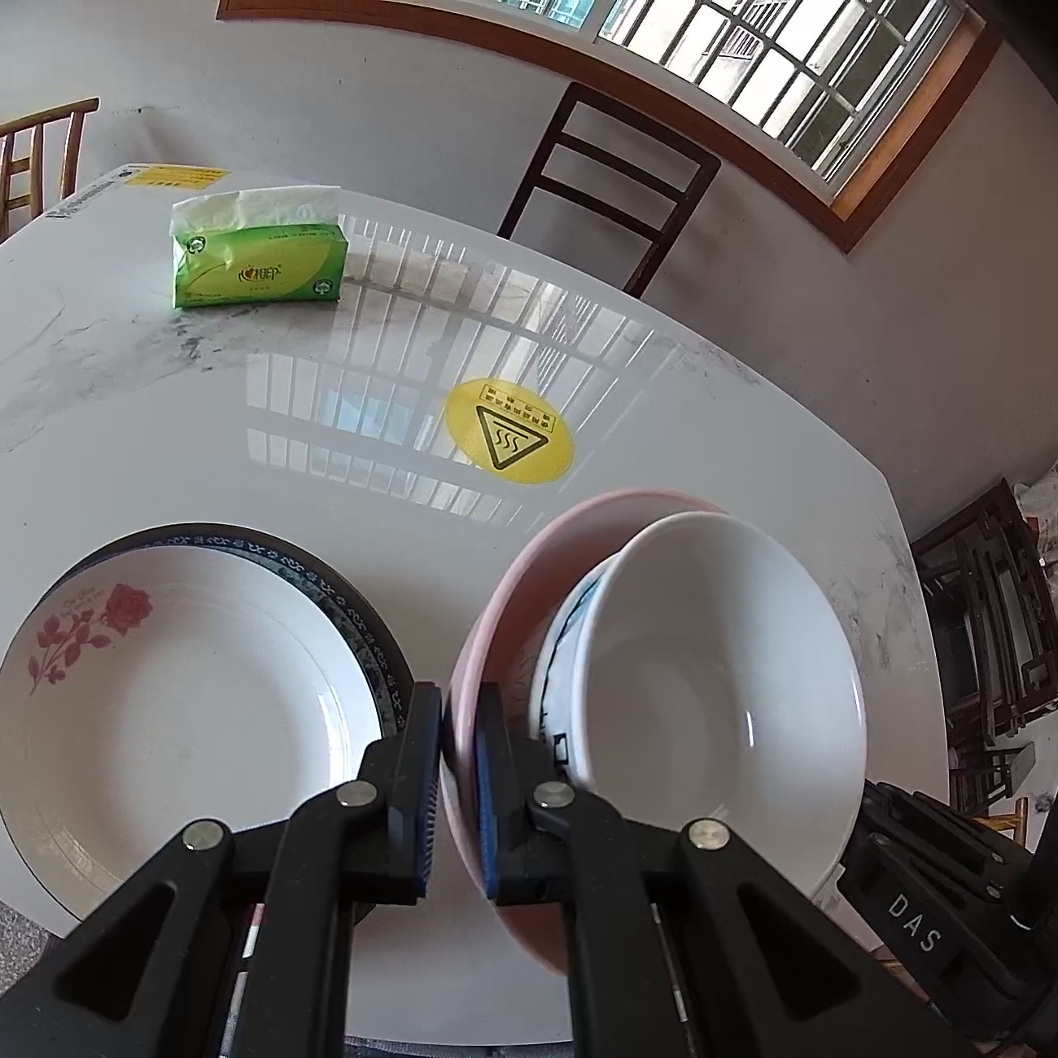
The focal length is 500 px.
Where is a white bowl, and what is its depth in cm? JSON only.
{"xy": [720, 676], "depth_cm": 15.5}
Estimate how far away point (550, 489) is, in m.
0.333
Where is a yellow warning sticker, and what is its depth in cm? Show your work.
Position in the image: (509, 432)
Opposite edges: (445, 402), (572, 459)
Size in the image = sqrt((572 - 445)^2 + (459 - 402)^2) = 139 px
True size: about 10.1 cm
Distance from the camera = focal length * true size / size in the image = 500 * 10.1 / 139 = 36.3 cm
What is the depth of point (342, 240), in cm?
31.1
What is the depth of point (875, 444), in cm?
123.7
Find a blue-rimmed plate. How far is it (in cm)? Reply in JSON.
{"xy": [338, 587], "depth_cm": 22.3}
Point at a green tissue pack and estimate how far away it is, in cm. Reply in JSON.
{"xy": [260, 273], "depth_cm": 30.1}
